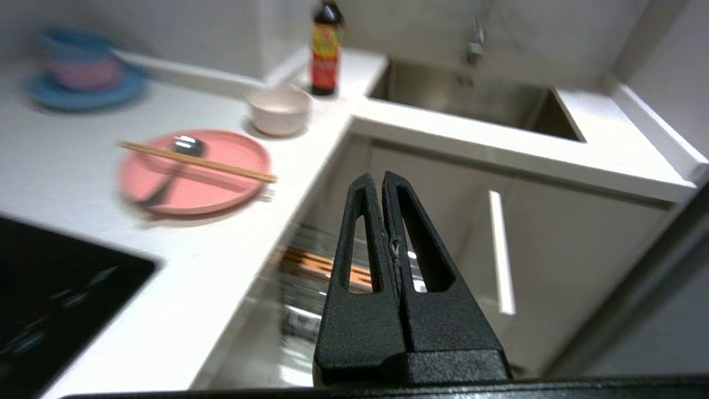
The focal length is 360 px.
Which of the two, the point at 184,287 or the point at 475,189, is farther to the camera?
the point at 475,189

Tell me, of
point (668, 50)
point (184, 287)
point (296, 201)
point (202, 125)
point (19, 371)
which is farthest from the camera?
point (668, 50)

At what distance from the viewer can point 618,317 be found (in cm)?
87.8

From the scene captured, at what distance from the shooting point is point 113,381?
0.987 ft

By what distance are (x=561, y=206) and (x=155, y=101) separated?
33.93 inches

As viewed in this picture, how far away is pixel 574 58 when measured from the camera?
44.87 inches

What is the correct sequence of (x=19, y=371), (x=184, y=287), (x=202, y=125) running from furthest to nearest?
(x=202, y=125), (x=184, y=287), (x=19, y=371)

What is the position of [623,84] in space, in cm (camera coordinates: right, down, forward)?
(78.3, -34.6, 102.6)

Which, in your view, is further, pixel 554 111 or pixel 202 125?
pixel 554 111

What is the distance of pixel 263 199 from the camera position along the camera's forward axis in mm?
506

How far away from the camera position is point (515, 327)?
3.340 feet

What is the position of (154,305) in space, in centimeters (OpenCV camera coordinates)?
(-19.8, 10.1, 35.8)

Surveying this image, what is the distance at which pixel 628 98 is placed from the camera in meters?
0.95

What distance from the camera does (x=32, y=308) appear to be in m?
0.33

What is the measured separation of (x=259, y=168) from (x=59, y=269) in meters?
0.27

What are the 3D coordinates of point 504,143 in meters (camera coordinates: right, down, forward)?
(0.300, -0.121, 0.712)

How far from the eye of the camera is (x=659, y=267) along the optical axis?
31.02 inches

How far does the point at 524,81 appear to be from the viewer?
112.3cm

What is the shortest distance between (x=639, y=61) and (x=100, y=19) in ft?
4.42

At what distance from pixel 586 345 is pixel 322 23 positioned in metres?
1.06

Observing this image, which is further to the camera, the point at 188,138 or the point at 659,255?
the point at 659,255

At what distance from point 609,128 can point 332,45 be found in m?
0.68

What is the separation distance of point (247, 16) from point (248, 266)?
0.49m
